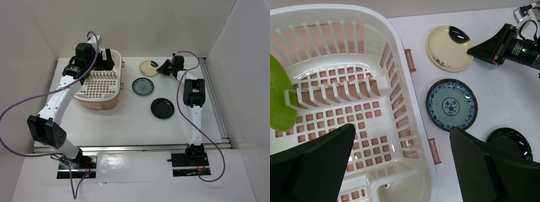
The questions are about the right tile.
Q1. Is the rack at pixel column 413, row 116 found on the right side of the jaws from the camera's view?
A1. Yep.

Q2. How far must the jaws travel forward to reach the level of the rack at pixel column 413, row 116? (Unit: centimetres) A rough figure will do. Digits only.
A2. 10

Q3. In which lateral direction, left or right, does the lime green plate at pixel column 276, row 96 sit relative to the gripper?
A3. left

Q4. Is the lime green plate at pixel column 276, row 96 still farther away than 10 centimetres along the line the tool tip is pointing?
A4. Yep.

